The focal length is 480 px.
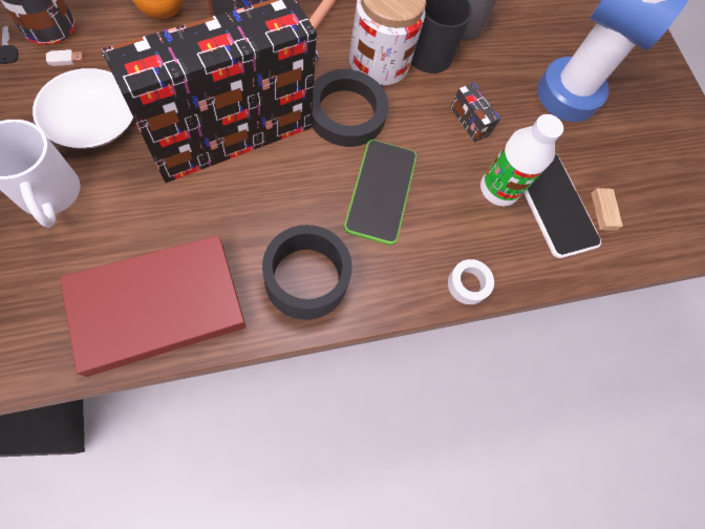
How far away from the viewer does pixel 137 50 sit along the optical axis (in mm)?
459

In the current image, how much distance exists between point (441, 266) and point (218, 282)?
265 millimetres

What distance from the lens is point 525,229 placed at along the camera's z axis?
2.059 feet

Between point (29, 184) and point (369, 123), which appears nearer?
point (29, 184)

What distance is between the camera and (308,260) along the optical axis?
0.578 metres

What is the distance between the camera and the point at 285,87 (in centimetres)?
54.5

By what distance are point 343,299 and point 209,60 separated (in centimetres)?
28.8

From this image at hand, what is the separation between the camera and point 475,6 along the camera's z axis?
0.672 metres

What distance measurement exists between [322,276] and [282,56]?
244mm

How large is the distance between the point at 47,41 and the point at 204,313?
434 millimetres

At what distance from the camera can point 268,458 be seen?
1103 mm

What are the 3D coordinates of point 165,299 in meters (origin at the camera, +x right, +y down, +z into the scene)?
(-0.199, 0.038, 0.514)

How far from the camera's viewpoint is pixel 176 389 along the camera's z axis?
44.56 inches

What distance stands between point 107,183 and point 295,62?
0.270 m

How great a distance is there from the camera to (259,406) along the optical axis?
3.739 feet

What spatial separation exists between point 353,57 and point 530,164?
28.9 centimetres

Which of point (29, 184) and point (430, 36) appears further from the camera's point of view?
point (430, 36)

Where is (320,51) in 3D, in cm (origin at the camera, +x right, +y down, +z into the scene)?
(-4.5, -30.4, 69.2)

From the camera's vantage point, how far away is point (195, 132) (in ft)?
1.762

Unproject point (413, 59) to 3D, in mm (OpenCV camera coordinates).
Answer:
(89, -295, 692)
